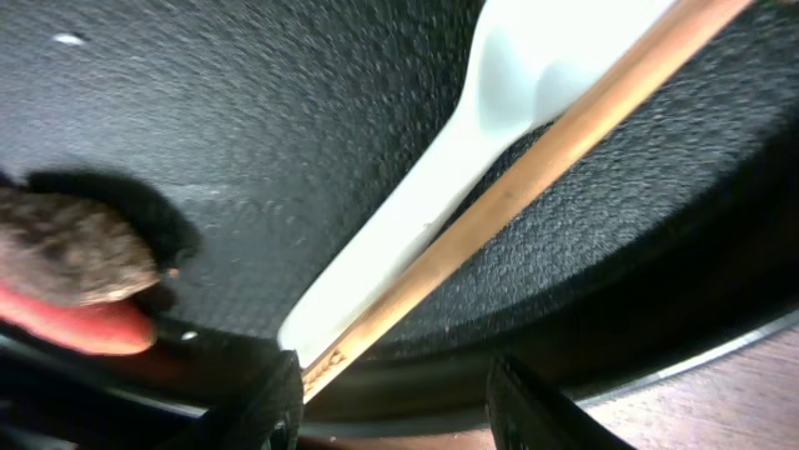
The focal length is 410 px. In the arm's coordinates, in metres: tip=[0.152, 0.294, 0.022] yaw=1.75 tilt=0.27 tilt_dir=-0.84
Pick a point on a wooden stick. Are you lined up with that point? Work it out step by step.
Wooden stick: pixel (694, 19)
Where the gripper would land: (410, 320)
Offset right in the picture ~ 0.044 m
Offset up in the picture ~ 0.073 m
Picture right, in the arm's axes = (cos(yaw), sin(yaw)) = (cos(1.75), sin(1.75)) = (-0.178, 0.984)
Picture up, in the arm's axes = (-sin(yaw), cos(yaw)) = (-0.984, -0.178)
Move = offset right * picture right + offset up * picture up = 0.044 * (-0.178, 0.984) + 0.073 * (-0.984, -0.178) = (-0.080, 0.030) m
New position = tip + move = (0.152, 0.294) + (-0.080, 0.030) = (0.072, 0.324) m
Length of the move = sqrt((-0.080)**2 + 0.030**2) = 0.085 m
Lined up (within 0.02 m)? 0.085 >= 0.02, so no
